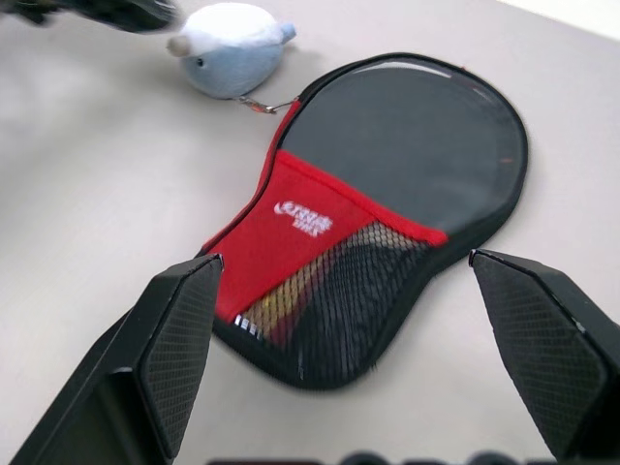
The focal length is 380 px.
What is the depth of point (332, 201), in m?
0.25
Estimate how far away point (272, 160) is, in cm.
26.7
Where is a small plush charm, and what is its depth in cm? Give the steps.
Position in the image: (229, 46)
Endpoints: (185, 22), (271, 72)
Apparent size = √((271 - 185)² + (72 - 22)²) = 99 px
Actual size ≈ 7.4 cm
Distance = focal length · actual size / apparent size = 380 · 7.4 / 99 = 28.4 cm
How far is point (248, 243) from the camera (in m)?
0.23
